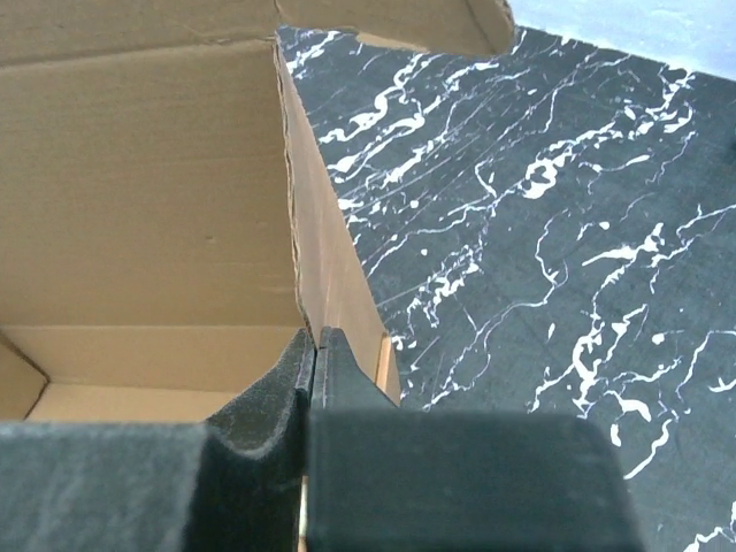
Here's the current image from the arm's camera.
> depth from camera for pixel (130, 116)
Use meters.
The camera sees pixel (130, 116) at a depth of 0.147 meters.
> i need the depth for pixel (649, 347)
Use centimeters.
Pixel (649, 347) has a depth from the camera of 29.8 centimeters.
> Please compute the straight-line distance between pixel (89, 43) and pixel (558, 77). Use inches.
A straight line from pixel (89, 43) to pixel (558, 77) would be 16.9 inches long.
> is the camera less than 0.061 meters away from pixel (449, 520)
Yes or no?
Yes.
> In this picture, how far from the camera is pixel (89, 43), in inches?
The distance from the camera to pixel (89, 43) is 5.1 inches.
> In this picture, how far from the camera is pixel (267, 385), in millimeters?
Pixel (267, 385) lies at roughly 96 millimeters from the camera.
